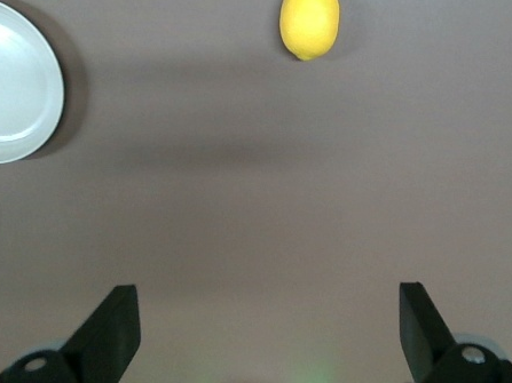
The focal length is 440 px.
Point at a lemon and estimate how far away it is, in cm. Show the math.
Position in the image: (310, 6)
Edge pixels: (281, 16), (338, 16)
Span in pixels = 338 - 281 = 57 px
Real span ≈ 5.9 cm
Distance = focal length · real span / span in pixels = 440 · 5.9 / 57 = 45.5 cm
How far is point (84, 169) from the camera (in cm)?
56.1
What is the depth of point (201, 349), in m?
0.63
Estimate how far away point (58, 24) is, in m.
0.51
